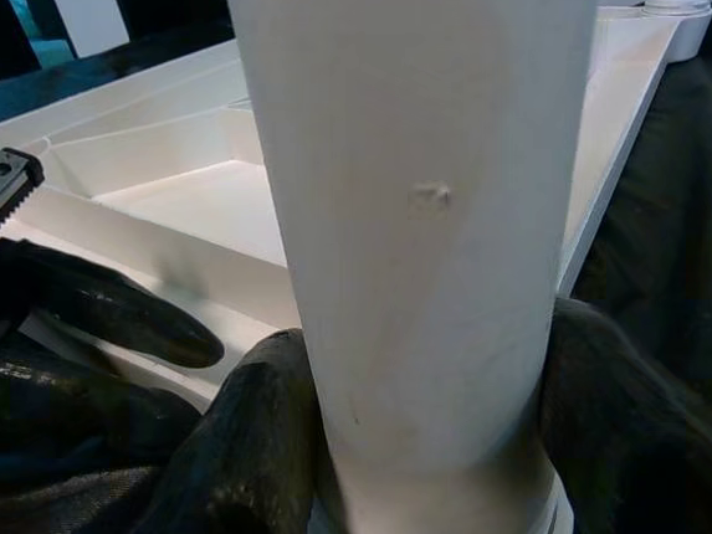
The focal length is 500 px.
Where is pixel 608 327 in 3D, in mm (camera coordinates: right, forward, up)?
(37, 72, -9)

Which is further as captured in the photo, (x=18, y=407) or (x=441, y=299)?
(x=18, y=407)

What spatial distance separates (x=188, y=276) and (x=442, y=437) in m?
0.140

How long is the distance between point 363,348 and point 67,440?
0.095 m

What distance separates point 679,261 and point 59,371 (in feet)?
0.818

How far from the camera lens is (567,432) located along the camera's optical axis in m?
0.066

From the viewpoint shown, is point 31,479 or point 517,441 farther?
point 31,479

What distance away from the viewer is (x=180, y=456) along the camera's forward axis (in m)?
0.062

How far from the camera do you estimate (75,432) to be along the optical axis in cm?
11.7

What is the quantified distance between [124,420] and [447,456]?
8.5 cm

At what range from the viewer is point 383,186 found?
0.177ft

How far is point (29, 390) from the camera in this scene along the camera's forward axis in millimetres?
112

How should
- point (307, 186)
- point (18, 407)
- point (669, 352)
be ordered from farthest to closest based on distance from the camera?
point (669, 352)
point (18, 407)
point (307, 186)

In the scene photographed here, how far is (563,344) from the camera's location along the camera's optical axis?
70mm

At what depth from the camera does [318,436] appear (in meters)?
0.075

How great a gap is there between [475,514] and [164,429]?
0.257ft

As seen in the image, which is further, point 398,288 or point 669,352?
point 669,352

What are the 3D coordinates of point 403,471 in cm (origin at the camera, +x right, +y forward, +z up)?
(0.7, 7.0, -2.9)

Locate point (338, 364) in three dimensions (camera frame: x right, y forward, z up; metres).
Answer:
(-0.002, 0.064, -0.012)

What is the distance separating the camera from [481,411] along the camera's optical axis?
0.064 meters

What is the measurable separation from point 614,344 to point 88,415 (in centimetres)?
11.1

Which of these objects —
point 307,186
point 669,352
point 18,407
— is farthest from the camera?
point 669,352

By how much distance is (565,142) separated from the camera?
0.183ft
